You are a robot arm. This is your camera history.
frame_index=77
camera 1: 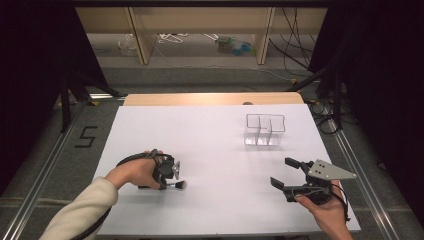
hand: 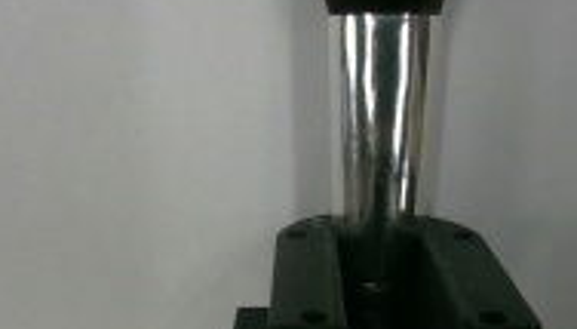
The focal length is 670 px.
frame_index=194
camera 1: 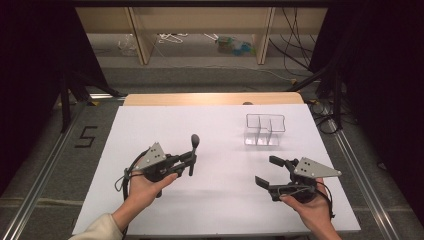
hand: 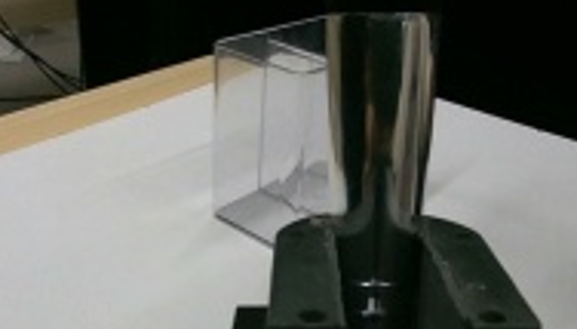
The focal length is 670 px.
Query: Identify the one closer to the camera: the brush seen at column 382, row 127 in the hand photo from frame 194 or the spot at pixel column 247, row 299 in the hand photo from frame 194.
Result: The brush seen at column 382, row 127 in the hand photo from frame 194
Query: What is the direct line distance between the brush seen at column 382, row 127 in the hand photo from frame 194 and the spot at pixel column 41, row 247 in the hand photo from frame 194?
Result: 0.303 m
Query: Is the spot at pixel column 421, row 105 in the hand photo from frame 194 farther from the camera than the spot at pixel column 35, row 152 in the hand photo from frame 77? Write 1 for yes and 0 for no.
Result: 0
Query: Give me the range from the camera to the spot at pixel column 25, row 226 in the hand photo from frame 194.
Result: 0.364 m
